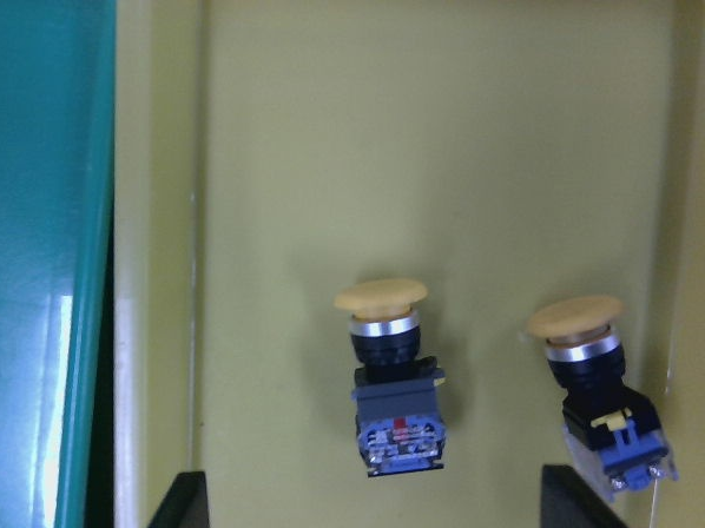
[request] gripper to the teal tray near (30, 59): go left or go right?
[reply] The teal tray near (30, 59) is positioned to the gripper's left.
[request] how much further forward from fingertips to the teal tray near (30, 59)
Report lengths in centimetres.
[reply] The teal tray near (30, 59) lies ahead of the gripper tips, along the gripper axis, by 10.1 cm.
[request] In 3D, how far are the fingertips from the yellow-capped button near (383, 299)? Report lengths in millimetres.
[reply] Measured at the fingertips, my distance to the yellow-capped button near (383, 299) is 78 mm.
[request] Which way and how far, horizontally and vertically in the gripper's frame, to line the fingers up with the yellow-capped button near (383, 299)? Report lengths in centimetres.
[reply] In the gripper frame, pointing the fingers straight at the yellow-capped button near (383, 299) calls for a shift of 0.9 cm right and 4.4 cm up.
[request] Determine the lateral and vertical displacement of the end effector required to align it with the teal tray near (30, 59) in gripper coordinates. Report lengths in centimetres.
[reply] The in-plane displacement from the gripper axis to the teal tray near (30, 59) amounts to 14.7 cm left and 14.8 cm up.
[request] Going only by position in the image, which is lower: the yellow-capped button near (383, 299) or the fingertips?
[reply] The fingertips are lower in the image.
